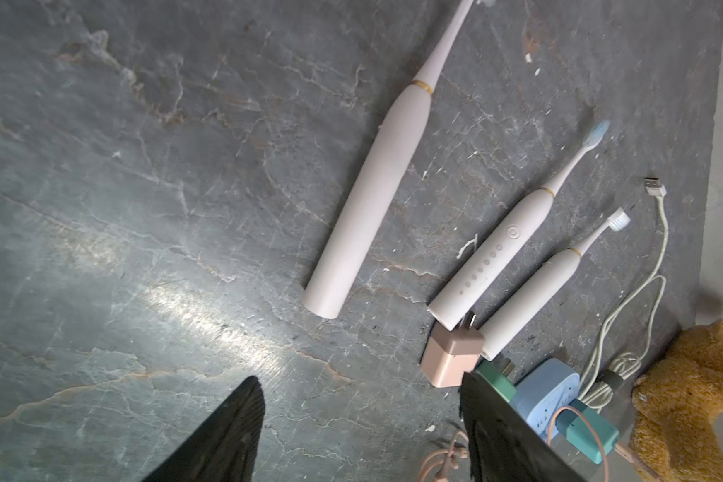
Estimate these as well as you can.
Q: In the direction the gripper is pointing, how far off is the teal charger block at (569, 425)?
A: The teal charger block at (569, 425): 0.135 m.
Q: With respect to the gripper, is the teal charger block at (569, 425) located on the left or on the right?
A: Right, I think.
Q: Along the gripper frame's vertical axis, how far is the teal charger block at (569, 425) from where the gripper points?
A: You'd move 0.244 m down.
